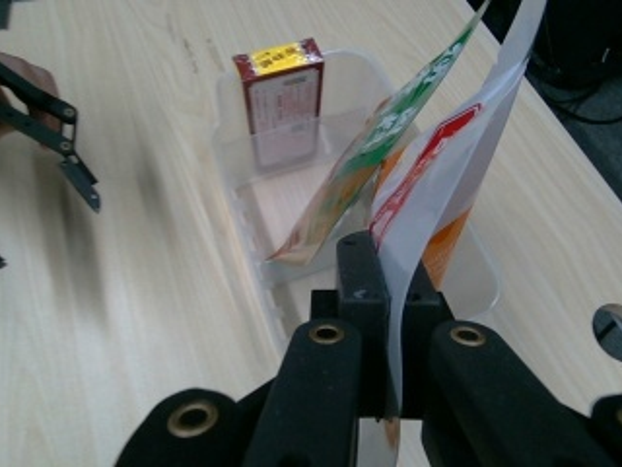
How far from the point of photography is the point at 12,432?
0.30 m

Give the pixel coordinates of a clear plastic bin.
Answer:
[240, 191]

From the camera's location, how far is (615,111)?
1337 mm

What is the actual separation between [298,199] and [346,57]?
12.6 centimetres

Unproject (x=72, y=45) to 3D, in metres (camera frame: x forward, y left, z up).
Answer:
(0.454, 0.251, 0.198)

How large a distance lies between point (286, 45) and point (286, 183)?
13.0cm

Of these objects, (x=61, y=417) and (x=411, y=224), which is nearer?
(x=411, y=224)

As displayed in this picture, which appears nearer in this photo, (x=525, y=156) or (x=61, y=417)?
(x=61, y=417)

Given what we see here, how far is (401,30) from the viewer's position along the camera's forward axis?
48.0cm

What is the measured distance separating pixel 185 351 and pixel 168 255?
0.267ft

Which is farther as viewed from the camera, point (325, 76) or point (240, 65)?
point (325, 76)

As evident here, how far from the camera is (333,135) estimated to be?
1.205ft

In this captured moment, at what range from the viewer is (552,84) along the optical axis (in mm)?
1358

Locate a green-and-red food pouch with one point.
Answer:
(385, 133)

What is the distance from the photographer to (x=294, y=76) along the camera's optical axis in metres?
0.29

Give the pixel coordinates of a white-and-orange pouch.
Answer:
(444, 183)

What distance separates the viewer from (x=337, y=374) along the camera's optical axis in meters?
0.06

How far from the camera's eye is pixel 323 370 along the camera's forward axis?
2.48 inches

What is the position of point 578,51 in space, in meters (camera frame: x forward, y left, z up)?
(1.251, -0.819, 0.557)

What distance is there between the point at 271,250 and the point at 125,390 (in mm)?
152

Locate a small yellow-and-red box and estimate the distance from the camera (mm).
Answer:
[282,104], 312 mm
